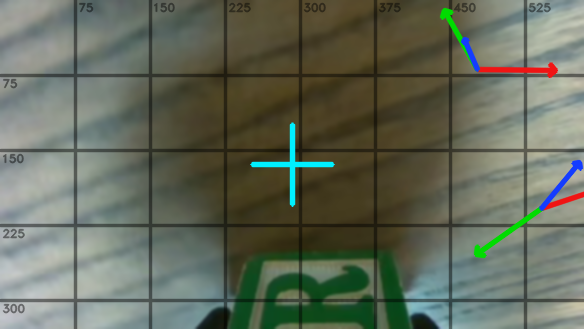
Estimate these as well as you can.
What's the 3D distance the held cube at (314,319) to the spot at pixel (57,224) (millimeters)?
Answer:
56
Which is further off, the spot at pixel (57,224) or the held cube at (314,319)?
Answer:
spot at pixel (57,224)
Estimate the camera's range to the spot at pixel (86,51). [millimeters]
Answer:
89
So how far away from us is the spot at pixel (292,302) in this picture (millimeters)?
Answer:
84
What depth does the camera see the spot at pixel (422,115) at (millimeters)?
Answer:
90
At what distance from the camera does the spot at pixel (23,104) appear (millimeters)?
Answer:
93
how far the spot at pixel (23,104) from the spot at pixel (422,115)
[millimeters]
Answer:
72
